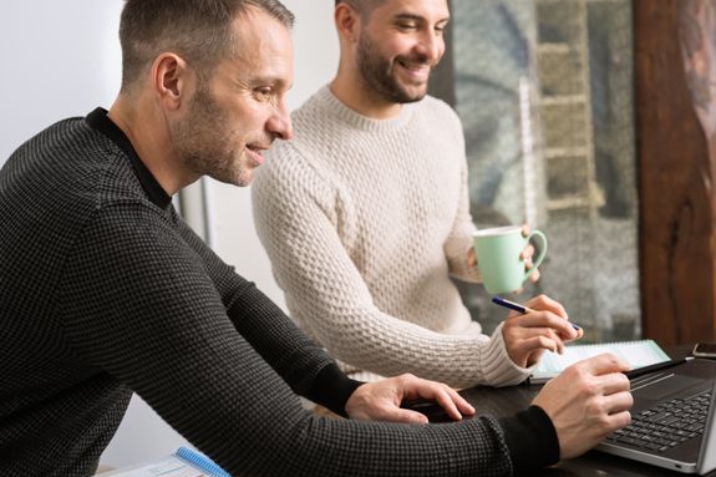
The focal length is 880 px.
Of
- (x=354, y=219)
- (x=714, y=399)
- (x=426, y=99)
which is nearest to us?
(x=714, y=399)

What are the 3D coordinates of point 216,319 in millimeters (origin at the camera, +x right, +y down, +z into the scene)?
(-155, 89, 958)

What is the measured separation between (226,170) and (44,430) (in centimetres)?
43

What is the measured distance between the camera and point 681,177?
8.83 feet

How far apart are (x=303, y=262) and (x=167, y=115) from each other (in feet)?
1.84

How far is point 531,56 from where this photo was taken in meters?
2.91

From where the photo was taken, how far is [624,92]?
2820 millimetres

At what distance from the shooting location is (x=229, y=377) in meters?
0.93

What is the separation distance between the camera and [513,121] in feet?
9.68

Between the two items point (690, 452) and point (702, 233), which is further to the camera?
point (702, 233)

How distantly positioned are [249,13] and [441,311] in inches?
38.7

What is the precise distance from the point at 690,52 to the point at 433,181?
3.57ft

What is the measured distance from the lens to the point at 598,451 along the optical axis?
103 centimetres

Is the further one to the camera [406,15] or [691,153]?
[691,153]

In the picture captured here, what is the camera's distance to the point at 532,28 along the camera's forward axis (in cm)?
289

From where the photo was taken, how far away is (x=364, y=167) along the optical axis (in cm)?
189

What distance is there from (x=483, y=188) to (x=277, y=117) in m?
1.86

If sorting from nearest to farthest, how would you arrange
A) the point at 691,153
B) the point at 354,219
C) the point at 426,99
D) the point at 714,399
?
1. the point at 714,399
2. the point at 354,219
3. the point at 426,99
4. the point at 691,153

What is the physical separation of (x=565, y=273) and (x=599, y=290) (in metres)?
0.12

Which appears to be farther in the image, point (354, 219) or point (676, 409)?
point (354, 219)

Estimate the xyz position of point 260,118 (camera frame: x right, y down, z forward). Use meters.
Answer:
(-0.13, -0.16, 1.19)

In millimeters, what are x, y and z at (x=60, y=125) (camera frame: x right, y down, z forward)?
(-420, -160, 1229)

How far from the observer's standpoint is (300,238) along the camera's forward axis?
5.49 feet
